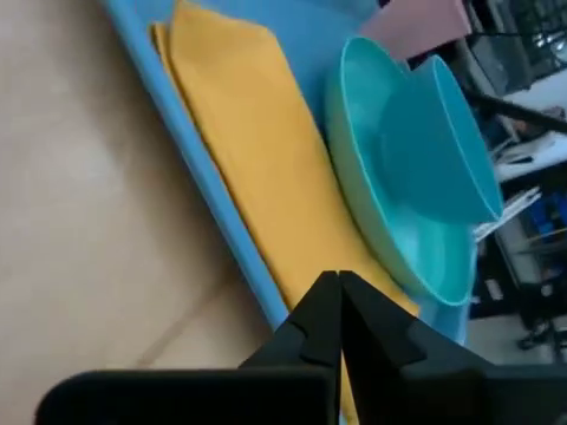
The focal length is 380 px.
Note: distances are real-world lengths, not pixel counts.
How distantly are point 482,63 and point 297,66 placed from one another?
2.979 ft

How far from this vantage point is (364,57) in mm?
331

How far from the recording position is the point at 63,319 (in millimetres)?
126

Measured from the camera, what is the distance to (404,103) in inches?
11.44

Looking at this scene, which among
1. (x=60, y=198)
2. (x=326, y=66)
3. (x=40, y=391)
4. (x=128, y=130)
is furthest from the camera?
(x=326, y=66)

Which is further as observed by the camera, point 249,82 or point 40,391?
point 249,82

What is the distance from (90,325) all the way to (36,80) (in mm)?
91

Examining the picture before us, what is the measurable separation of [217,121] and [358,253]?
13.0cm

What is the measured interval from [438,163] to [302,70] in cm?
12.8

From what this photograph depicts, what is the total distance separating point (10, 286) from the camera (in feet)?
0.387

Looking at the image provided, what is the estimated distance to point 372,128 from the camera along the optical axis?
33.4 cm

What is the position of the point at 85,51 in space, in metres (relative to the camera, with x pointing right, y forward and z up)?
(-0.082, 0.162, 0.067)

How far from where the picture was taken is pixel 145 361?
0.143 m

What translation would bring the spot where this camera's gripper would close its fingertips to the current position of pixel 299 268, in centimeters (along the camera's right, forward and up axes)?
(-0.5, 10.4, -1.1)

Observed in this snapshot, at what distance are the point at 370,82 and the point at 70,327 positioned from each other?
0.306m

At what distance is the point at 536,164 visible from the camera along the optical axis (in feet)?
2.072

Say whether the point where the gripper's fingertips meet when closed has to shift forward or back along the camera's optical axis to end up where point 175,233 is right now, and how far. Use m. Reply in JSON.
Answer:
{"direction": "forward", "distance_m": 0.061}

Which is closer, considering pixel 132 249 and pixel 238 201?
pixel 132 249

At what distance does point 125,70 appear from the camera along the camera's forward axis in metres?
0.175

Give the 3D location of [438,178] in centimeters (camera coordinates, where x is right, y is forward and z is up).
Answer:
(11.6, 28.2, 2.5)

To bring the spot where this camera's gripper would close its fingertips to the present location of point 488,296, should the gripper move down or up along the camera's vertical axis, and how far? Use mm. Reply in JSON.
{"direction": "down", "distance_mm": 148}

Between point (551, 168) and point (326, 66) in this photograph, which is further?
point (551, 168)

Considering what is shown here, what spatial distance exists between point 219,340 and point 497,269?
70.2 cm

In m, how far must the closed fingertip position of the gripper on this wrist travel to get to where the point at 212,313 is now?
0.083

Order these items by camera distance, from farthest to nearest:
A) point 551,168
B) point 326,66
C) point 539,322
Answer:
point 539,322 > point 551,168 > point 326,66

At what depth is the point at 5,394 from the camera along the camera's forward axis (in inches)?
4.29

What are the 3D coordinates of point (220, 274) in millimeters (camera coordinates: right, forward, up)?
(-30, 183, -29)
